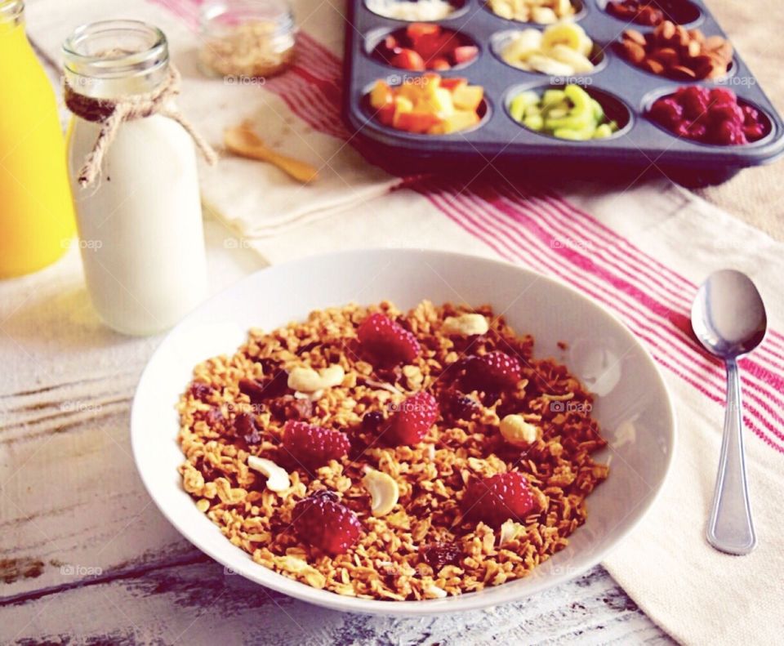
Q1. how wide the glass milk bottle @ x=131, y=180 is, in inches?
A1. Approximately 2.0 inches.

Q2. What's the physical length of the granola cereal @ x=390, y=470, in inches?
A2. Approximately 6.4 inches.

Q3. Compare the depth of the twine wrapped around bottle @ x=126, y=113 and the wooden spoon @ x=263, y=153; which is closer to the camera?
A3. The twine wrapped around bottle.

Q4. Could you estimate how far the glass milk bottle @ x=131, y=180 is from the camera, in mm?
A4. Approximately 581 millimeters.

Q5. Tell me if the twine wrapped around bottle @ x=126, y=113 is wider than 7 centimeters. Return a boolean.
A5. False

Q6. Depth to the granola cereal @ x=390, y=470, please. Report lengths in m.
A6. Approximately 0.532 meters.

